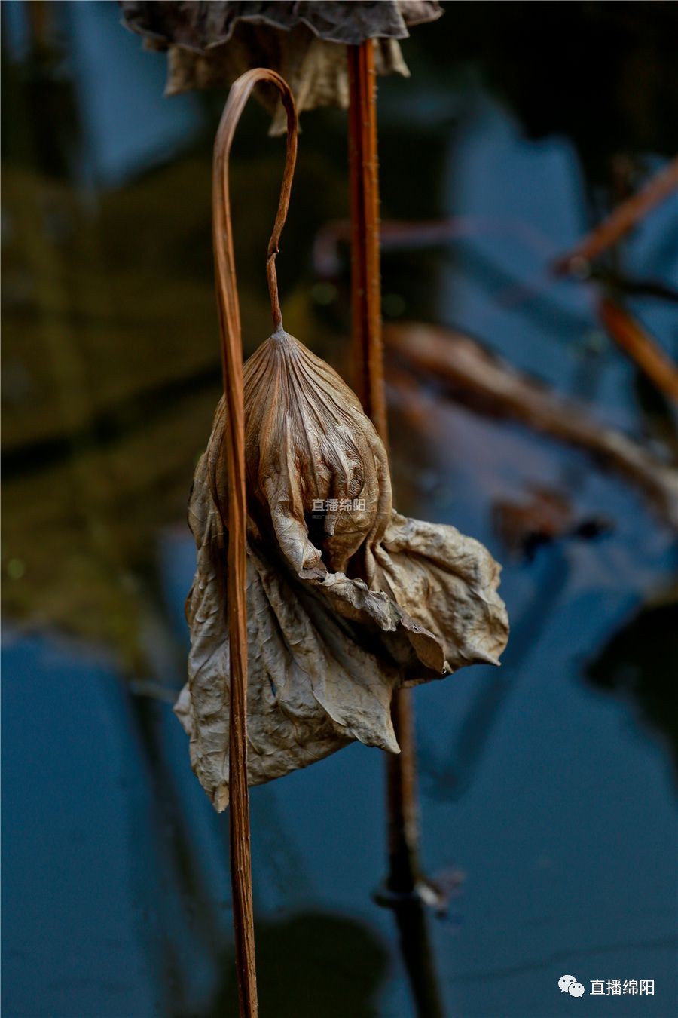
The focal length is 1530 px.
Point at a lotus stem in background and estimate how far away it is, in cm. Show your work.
Position in the image: (377, 412)
Edge pixels: (352, 46), (407, 889)
Apparent size = √((407 - 352)² + (889 - 46)²) = 845 px
Physical size ≈ 42.8 cm
Depth = focal length · physical size / apparent size = 1530 · 42.8 / 845 = 77.5 cm
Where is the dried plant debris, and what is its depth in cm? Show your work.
Position in the image: (322, 581)
Edge pixels: (317, 357), (322, 756)
Apparent size = √((322 - 317)² + (756 - 357)²) = 399 px
Physical size ≈ 16.8 cm
Depth = focal length · physical size / apparent size = 1530 · 16.8 / 399 = 64.4 cm
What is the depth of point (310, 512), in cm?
64.4
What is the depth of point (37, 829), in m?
0.98
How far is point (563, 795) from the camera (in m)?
1.00
